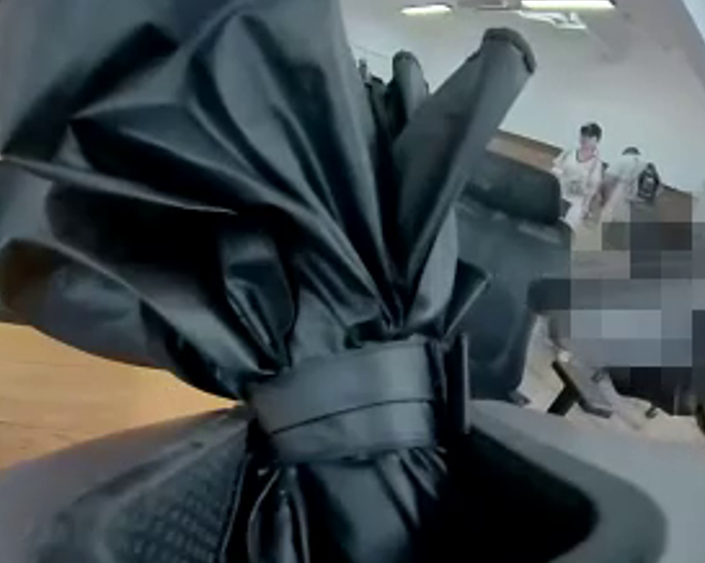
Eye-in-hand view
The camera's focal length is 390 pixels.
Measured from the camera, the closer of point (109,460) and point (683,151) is point (109,460).
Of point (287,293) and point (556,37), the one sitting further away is point (556,37).
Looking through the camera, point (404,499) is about 92 millimeters away.
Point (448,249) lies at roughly 99 millimeters from the camera.
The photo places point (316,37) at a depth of 86 millimeters.
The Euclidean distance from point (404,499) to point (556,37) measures 5750 millimeters.
